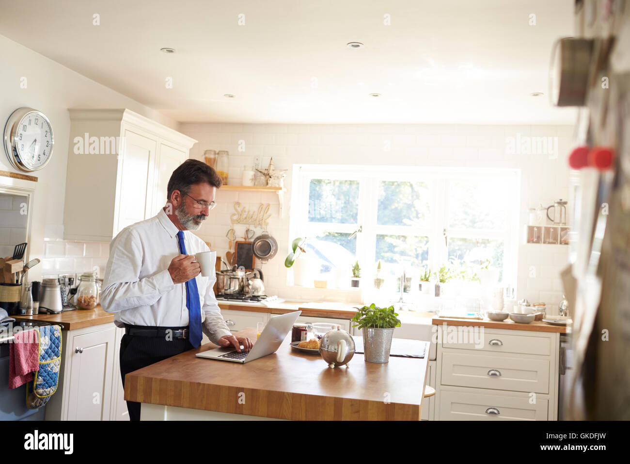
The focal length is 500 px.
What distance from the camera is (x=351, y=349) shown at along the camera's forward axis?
1816mm

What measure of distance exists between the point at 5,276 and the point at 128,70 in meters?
1.62

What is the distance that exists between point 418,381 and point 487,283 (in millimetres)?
3062

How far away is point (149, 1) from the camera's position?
97.9 inches

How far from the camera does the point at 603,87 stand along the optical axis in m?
0.23

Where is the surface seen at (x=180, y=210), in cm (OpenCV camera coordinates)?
(-60, -10, 220)

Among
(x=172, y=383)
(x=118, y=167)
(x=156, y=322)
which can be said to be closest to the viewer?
(x=172, y=383)

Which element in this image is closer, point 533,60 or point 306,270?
point 533,60

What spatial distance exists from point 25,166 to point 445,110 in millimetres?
3129

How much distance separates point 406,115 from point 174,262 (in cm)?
297

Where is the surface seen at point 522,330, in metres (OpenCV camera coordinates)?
(1.59, 0.75, 3.81)

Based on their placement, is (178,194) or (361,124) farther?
(361,124)

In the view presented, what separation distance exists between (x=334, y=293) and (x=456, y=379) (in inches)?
55.8

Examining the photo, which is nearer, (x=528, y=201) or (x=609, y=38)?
(x=609, y=38)

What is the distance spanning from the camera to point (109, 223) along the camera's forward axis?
11.8ft

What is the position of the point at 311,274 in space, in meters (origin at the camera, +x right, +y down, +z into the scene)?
(-0.03, 0.41, 4.84)

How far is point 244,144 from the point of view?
16.4 ft

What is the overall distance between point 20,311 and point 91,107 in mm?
1617

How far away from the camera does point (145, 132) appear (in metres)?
3.93

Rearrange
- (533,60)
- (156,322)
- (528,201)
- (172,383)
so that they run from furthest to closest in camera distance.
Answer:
(528,201) → (533,60) → (156,322) → (172,383)

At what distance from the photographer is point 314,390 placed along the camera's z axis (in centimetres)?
146

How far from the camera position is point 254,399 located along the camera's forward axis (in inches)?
57.0

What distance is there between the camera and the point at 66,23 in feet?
9.23
